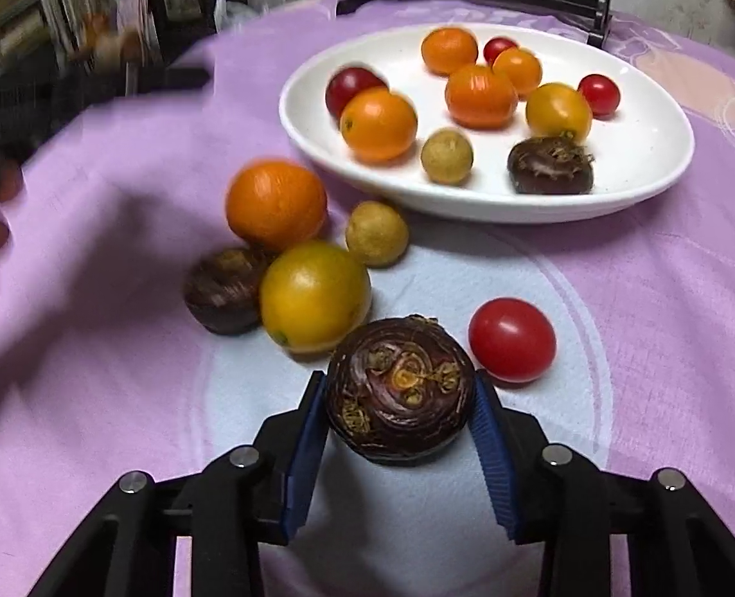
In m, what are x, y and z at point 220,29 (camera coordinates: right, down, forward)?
(-0.492, -0.844, 0.984)

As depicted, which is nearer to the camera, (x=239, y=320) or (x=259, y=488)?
(x=259, y=488)

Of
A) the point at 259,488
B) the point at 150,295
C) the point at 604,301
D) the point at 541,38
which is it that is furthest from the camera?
the point at 541,38

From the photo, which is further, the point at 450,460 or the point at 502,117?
the point at 502,117

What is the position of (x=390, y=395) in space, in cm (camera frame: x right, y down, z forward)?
(0.6, 2.6, 10.5)

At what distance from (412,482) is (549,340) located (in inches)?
2.45

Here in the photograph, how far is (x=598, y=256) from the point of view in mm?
155

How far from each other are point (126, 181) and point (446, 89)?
0.754 ft

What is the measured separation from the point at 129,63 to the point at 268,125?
0.535 feet

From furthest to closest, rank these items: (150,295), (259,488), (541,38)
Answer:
(541,38)
(150,295)
(259,488)

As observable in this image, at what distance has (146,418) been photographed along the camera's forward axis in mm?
136

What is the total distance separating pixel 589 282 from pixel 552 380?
0.163 feet

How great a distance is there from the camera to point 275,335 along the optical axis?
13.0cm

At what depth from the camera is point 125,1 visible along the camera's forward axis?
1.228 metres

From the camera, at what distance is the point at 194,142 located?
256mm

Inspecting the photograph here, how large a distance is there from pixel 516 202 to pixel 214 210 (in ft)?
0.517

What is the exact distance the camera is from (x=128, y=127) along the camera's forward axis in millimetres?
299

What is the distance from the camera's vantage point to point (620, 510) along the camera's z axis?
2.41 inches

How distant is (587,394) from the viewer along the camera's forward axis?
121 millimetres

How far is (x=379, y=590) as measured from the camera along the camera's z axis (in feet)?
0.309

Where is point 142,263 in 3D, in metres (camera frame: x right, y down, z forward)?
(-0.122, -0.017, 0.188)

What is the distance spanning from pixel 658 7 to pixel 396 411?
3.734 ft

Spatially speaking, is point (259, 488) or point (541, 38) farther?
point (541, 38)
